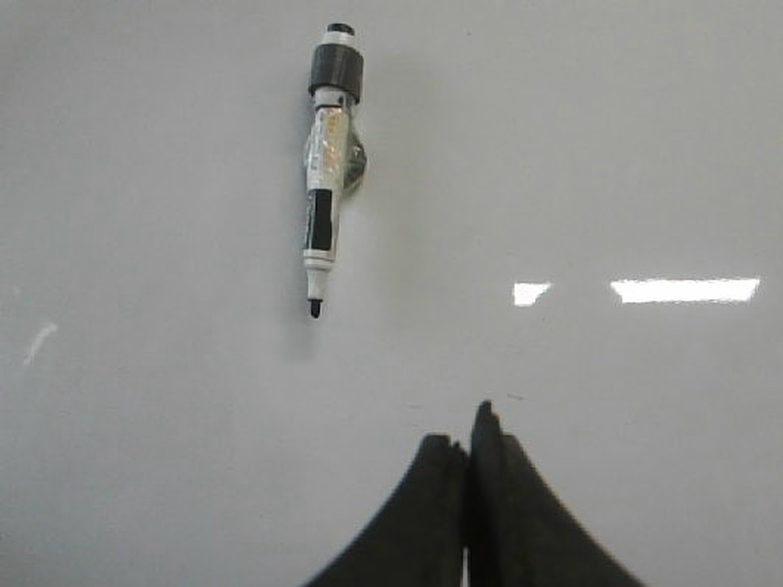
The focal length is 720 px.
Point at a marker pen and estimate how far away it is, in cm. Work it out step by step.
Pixel: (328, 162)
Opposite edges: (305, 169), (364, 171)
Size in the image = sqrt((364 - 305)**2 + (171 - 169)**2) = 59 px
Real size ~ 2.9 cm
Depth = focal length * real size / size in the image = 720 * 2.9 / 59 = 35.4 cm
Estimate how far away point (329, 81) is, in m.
0.331
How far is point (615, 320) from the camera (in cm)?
35.5
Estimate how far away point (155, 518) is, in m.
0.348
